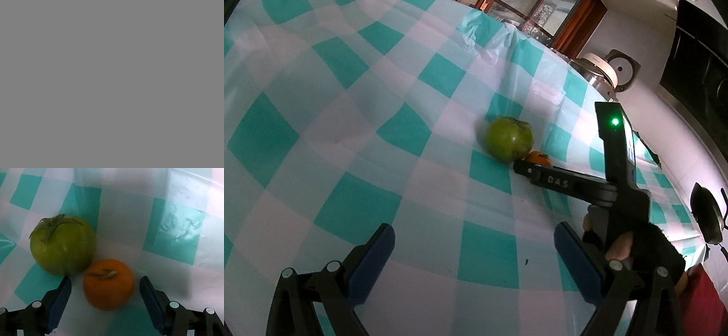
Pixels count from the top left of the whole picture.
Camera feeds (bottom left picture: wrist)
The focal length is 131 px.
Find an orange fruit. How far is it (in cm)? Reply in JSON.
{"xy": [108, 284], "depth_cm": 9.3}
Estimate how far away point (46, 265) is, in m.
0.103
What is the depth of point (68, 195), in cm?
15.2
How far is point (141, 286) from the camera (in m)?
0.107
